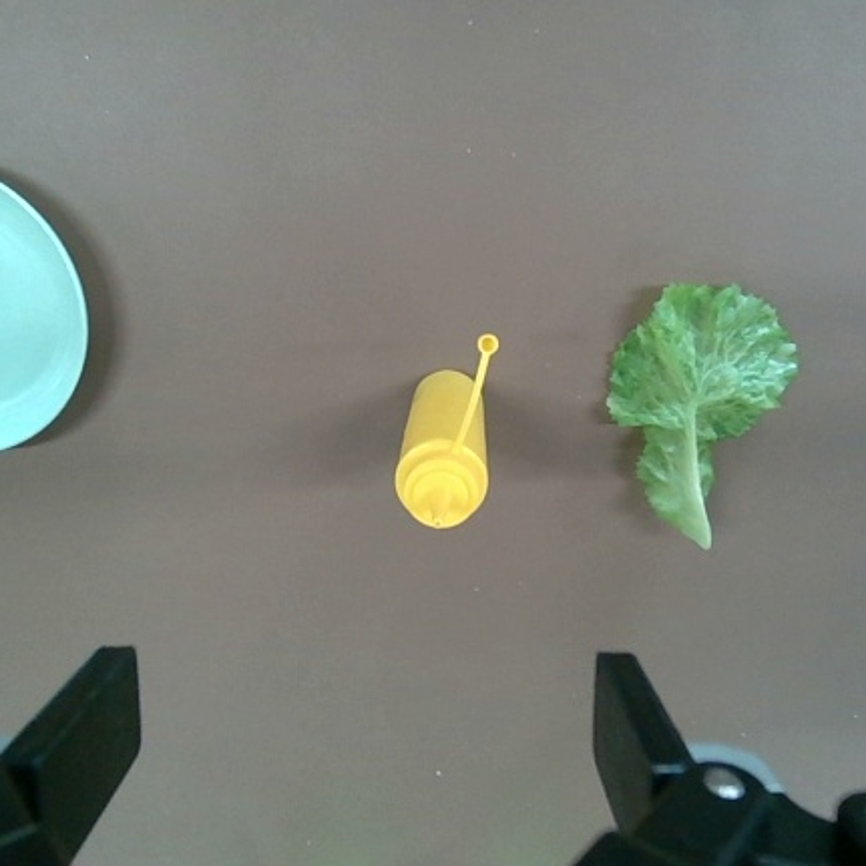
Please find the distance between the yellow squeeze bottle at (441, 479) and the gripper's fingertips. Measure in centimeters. About 22.6 centimeters.
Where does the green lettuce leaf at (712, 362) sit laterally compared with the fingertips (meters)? Close to 0.200 meters to the right.
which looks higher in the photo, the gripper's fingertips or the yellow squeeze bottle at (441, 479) In the photo, the yellow squeeze bottle at (441, 479) appears higher than the gripper's fingertips.
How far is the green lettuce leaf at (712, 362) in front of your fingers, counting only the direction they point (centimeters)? 34.3 centimeters ahead.
